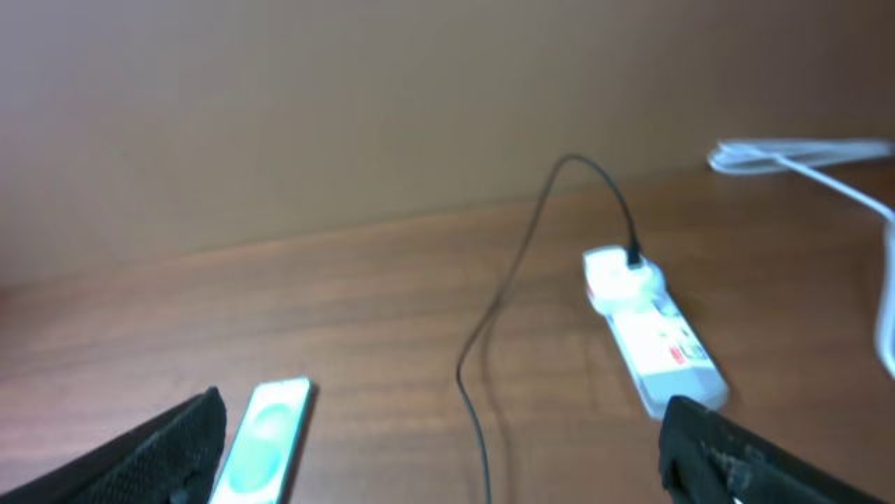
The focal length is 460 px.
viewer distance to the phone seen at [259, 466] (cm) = 41
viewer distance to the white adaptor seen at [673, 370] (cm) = 38
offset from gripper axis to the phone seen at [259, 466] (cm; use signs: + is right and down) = -17, 28
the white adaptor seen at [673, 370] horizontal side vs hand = right
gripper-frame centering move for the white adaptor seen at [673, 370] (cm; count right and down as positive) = 19, 18
